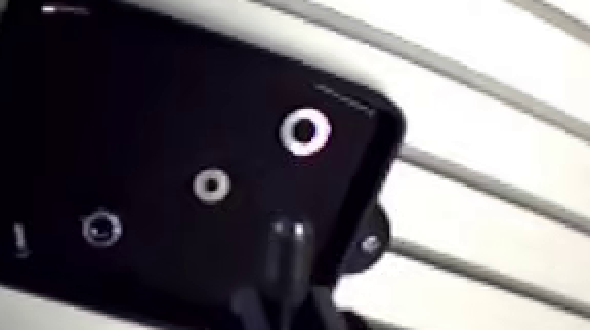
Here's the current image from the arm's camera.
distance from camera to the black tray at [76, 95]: 36.1 centimeters
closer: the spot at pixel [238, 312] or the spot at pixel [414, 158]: the spot at pixel [238, 312]
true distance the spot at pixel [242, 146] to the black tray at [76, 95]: 8.5 centimeters
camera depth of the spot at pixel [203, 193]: 39.1 centimeters
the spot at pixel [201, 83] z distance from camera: 37.3 centimeters
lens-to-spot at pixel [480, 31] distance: 40.0 centimeters
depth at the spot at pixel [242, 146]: 38.9 centimeters
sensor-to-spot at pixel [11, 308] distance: 38.7 centimeters
